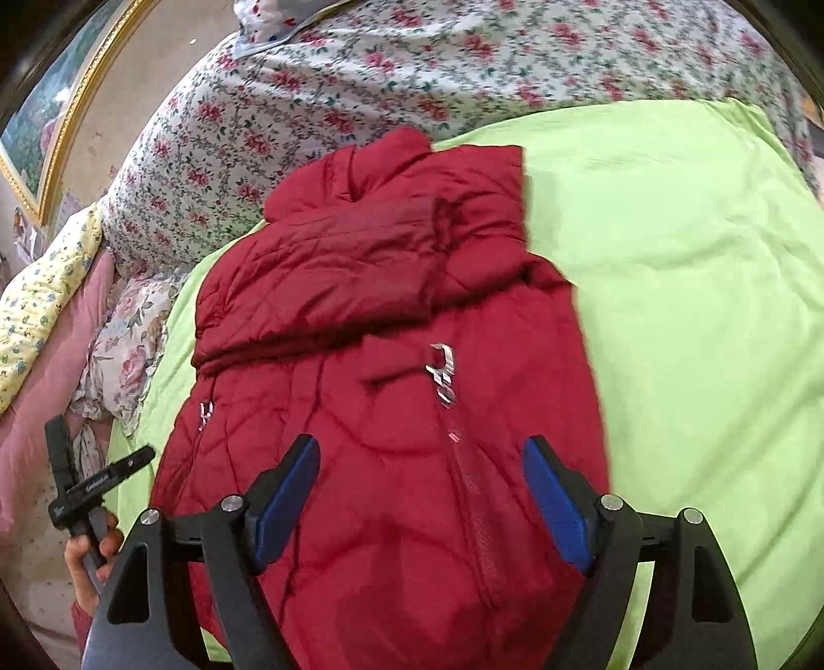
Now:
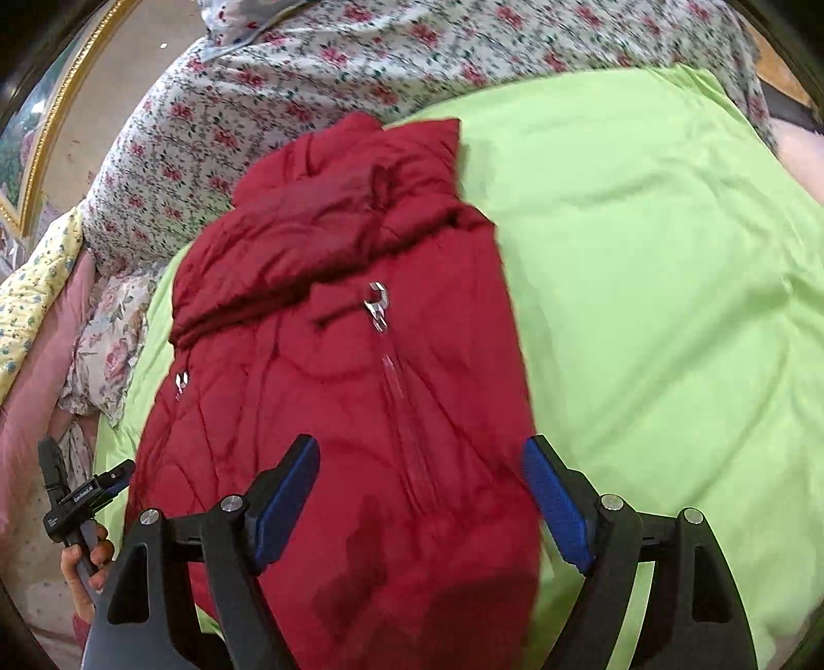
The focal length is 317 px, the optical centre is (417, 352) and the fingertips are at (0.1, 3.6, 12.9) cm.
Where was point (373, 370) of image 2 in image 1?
[440, 452]
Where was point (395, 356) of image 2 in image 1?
[466, 437]
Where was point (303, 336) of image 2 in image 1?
[353, 393]
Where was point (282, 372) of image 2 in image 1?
[326, 430]
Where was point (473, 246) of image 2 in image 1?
[552, 311]
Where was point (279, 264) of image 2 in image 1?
[323, 304]
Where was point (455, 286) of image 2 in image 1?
[535, 362]
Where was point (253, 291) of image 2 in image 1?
[291, 330]
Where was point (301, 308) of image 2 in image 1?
[347, 355]
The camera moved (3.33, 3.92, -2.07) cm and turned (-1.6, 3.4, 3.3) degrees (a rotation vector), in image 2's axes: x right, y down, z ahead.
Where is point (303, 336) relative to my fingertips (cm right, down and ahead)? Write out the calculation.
Same point in image 1: (353, 393)
Lens distortion: small
Corrected for the turn = (353, 393) rotated by (1.6, -3.4, -3.3) degrees = (336, 389)
Parallax in y = 389 - 336 = 53 px
Pixels from centre = 389 - 352 = 37 px
Depth = (focal length · move down - pixels from centre · move ahead) / parallax = (317 · 3.92 - 37 · (-2.07)) / 53 = (1242.64 - (-76.59)) / 53 = 1319.23 / 53 = 24.9 cm
Right of the camera ≈ -9.4 cm
Down from the camera ≈ -1.3 cm
From the fingertips = (right, down, depth) - fingertips = (-9.4, -1.3, 24.9) - (0.1, 3.6, 12.9) = (-9.5, -4.9, 12.0) cm
Between the fingers? no
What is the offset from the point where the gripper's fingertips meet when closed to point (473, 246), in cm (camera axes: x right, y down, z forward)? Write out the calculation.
Same point in image 1: (552, 311)
Lens distortion: too large to triangulate
Estimated depth ≈ 20.5 cm
Right of the camera ≈ 3.8 cm
Down from the camera ≈ -7.2 cm
From the fingertips = (right, down, depth) - fingertips = (3.8, -7.2, 20.5) - (0.1, 3.6, 12.9) = (3.7, -10.8, 7.6) cm
Between the fingers? no
